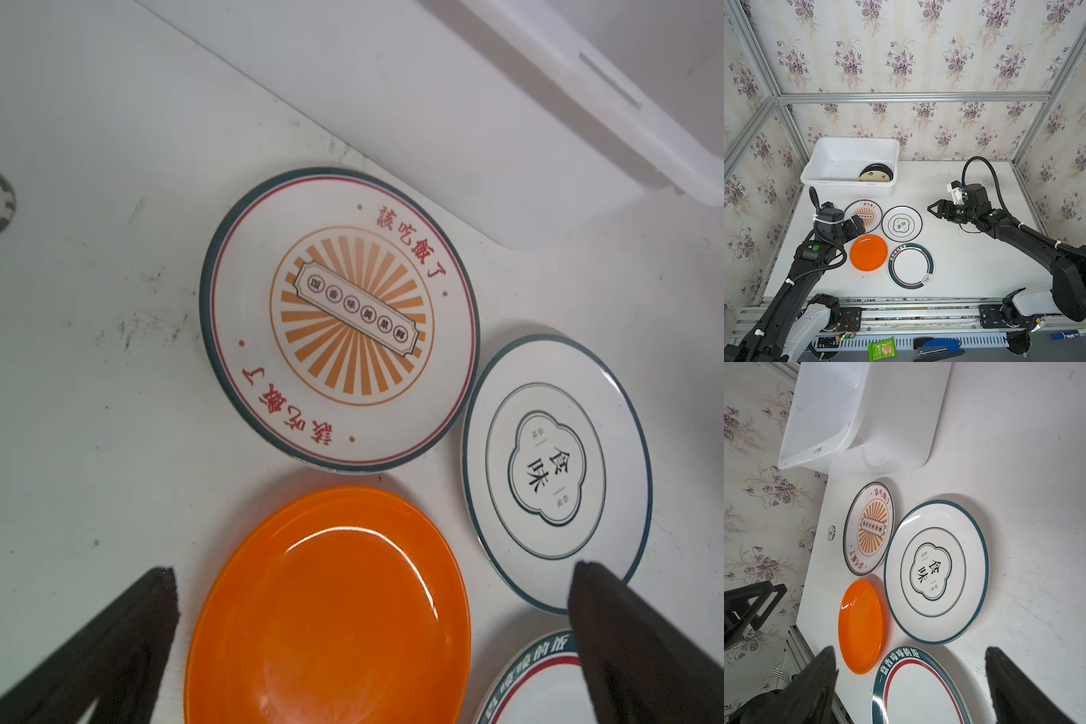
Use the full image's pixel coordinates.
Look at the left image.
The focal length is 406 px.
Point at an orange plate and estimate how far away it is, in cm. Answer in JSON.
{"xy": [328, 602], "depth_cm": 22.3}
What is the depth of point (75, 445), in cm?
19.5
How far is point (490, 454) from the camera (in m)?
0.283
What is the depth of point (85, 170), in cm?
22.1
